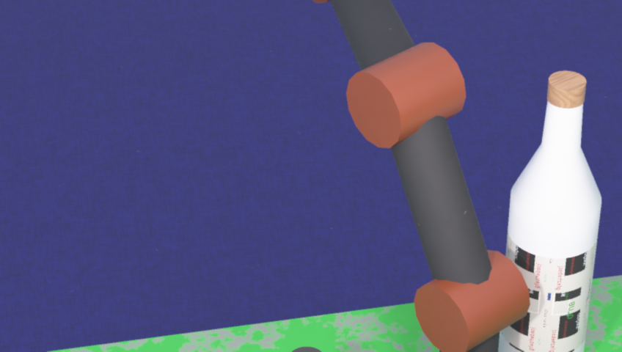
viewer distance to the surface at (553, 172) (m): 1.34
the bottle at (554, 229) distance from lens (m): 1.35
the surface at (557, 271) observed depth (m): 1.37
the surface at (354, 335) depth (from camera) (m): 1.51
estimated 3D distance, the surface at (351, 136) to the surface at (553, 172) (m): 1.68
